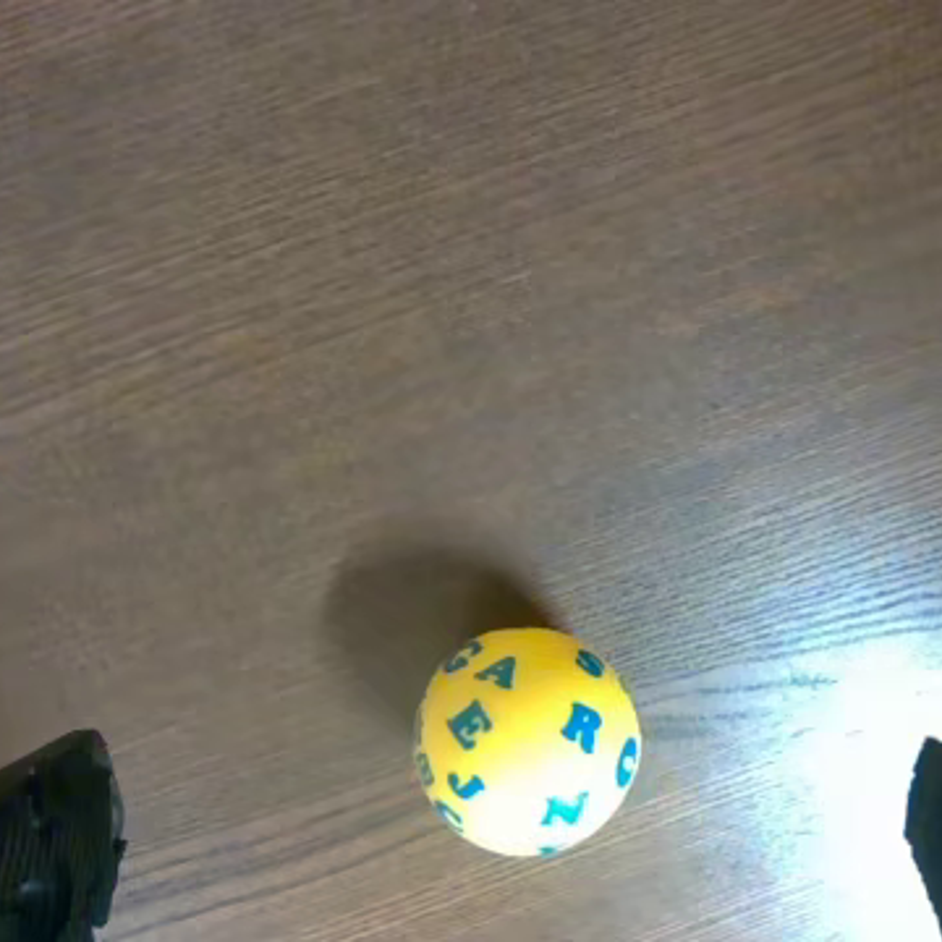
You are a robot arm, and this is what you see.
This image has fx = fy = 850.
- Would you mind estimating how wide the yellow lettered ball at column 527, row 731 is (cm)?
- 6.3 cm
